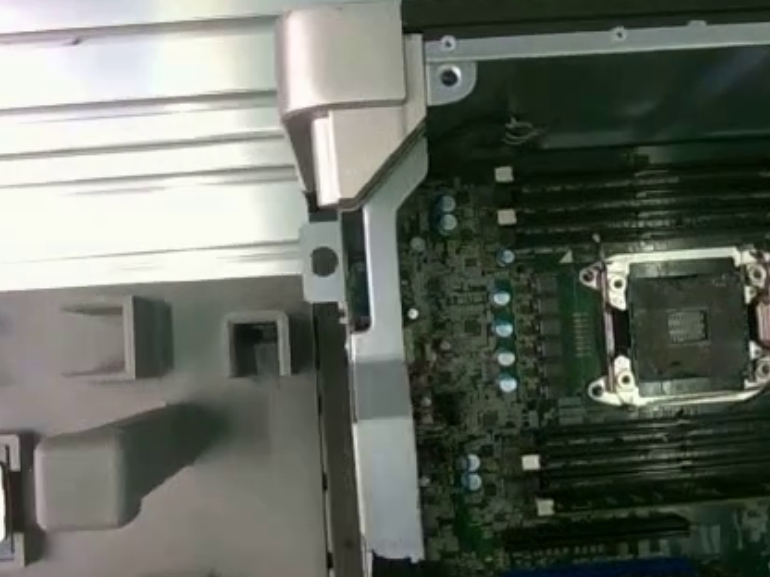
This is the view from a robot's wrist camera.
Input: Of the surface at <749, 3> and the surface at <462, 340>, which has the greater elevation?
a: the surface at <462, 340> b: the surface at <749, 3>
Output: b
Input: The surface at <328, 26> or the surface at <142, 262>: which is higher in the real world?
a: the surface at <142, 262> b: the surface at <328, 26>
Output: b
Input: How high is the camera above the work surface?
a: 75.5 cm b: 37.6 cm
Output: b
